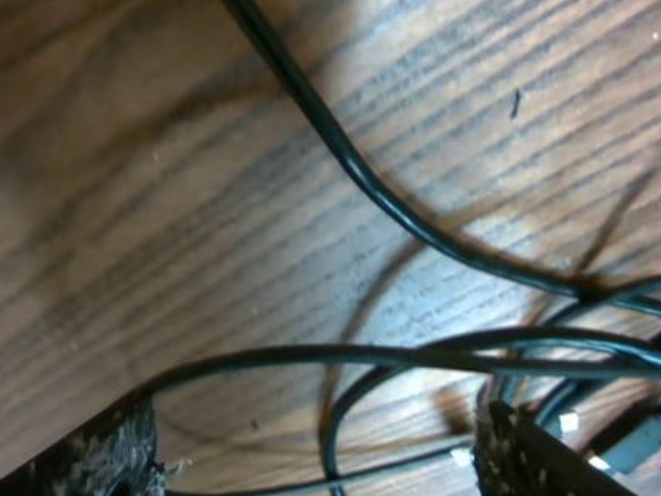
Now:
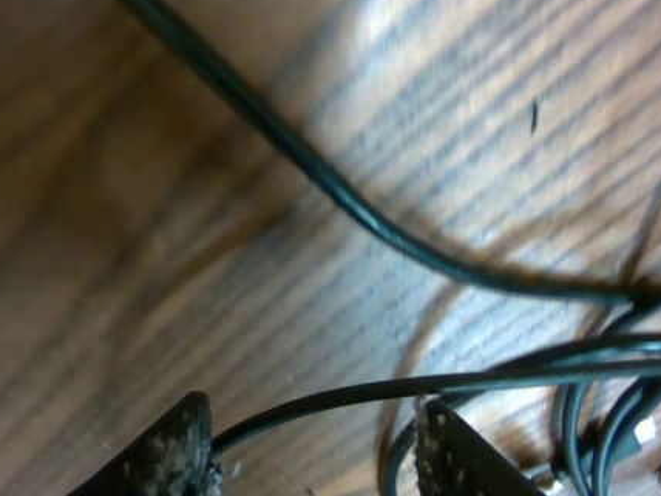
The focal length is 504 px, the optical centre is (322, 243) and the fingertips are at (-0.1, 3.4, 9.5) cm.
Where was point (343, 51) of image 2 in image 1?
[355, 10]
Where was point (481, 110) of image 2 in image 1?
[469, 89]
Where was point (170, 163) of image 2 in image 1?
[182, 83]
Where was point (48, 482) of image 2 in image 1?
[12, 371]
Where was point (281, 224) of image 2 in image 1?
[274, 161]
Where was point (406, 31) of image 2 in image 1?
[415, 2]
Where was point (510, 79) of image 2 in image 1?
[500, 65]
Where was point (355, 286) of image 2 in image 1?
[330, 233]
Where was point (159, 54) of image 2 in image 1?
out of view
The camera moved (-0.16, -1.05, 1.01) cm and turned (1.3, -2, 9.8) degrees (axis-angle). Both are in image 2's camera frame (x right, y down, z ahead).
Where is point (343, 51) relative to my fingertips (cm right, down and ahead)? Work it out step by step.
Same point in image 1: (355, 10)
Lens distortion: small
With the camera's turn undone = (355, 10) rotated by (-1.3, 2, -9.8) degrees = (333, 20)
Parallax in y = 20 - 51 = -31 px
Pixels from centre = 20 - 243 = -223 px
Depth = (focal length × move down - pixels from centre × move ahead) / parallax = (504 × (-1.05) - (-223) × 1.01) / (-31) = (-529.2 - (-225.23)) / (-31) = -303.97 / (-31) = 9.8 cm
Right of the camera = (x - centre x) × depth / focal length = (343 - 322) × 9.8 / 504 = 0.4 cm
Down from the camera = (y - centre y) × depth / focal length = (51 - 243) × 9.8 / 504 = -3.7 cm
Offset = (right, down, depth) - fingertips = (0.4, -3.7, 9.8) - (-0.1, 3.4, 9.5) = (0.5, -7.1, 0.3) cm
Between the fingers? no
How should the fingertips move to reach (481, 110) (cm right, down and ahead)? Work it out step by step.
Same point in image 1: (469, 89)
Lens distortion: small
With the camera's turn undone = (469, 89) rotated by (-1.3, 2, -9.8) degrees = (459, 76)
Parallax in y = 76 - 110 = -34 px
Pixels from centre = 76 - 243 = -167 px
Depth = (focal length × move down - pixels from centre × move ahead) / parallax = (504 × (-1.05) - (-167) × 1.01) / (-34) = (-529.2 - (-168.67)) / (-34) = -360.53 / (-34) = 10.6 cm
Right of the camera = (x - centre x) × depth / focal length = (481 - 322) × 10.6 / 504 = 3.3 cm
Down from the camera = (y - centre y) × depth / focal length = (110 - 243) × 10.6 / 504 = -2.8 cm
Offset = (right, down, depth) - fingertips = (3.3, -2.8, 10.6) - (-0.1, 3.4, 9.5) = (3.4, -6.2, 1.1) cm
Between the fingers? no
